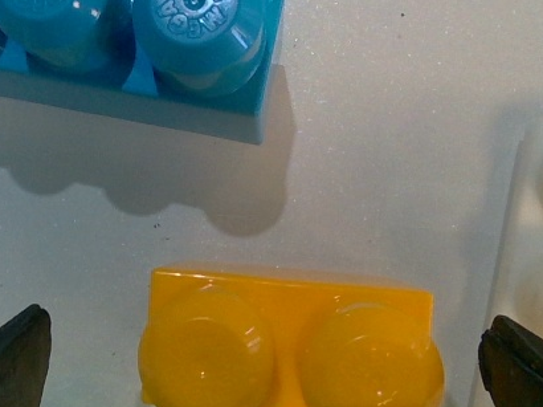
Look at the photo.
(1) Before grasping, in my camera's picture, do I need to go up or down to point straight at the yellow block seen at (290, 355)? Answer in a sentence.
Solution: Camera frame says down.
